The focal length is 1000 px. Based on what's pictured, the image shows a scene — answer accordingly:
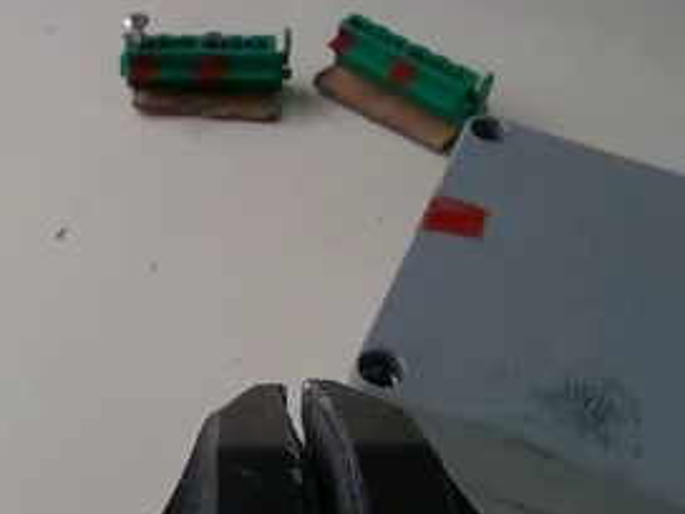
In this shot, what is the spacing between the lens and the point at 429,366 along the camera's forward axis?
165mm

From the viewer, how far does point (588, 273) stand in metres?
0.185

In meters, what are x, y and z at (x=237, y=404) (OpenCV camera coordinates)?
(-0.009, 0.013, 0.089)

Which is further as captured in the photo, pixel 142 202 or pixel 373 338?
pixel 142 202

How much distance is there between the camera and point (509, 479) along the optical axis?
16.2cm

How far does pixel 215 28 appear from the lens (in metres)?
0.321

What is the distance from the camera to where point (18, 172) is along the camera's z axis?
0.874ft

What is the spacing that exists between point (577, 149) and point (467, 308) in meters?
0.052

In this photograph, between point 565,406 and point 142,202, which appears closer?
point 565,406

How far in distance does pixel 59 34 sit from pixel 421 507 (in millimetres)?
272

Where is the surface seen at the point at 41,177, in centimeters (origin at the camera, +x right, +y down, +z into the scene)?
(-8.2, -2.2, 26.6)

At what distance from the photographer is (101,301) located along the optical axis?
0.787ft

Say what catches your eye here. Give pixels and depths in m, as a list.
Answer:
- lid (628, 326): 0.176 m

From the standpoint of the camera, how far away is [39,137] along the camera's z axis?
0.908 feet

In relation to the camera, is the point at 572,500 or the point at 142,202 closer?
the point at 572,500

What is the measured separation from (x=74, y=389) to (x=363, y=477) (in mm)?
160

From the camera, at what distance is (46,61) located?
0.300 m

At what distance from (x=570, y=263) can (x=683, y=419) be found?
0.035 metres
